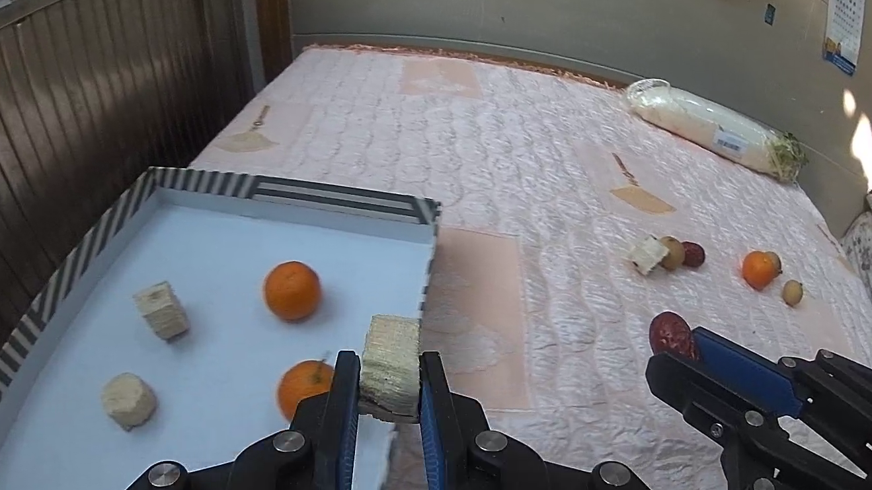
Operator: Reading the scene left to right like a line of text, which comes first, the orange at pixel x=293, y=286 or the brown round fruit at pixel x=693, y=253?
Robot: the orange
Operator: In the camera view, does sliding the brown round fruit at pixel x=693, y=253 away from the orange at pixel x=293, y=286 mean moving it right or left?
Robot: right
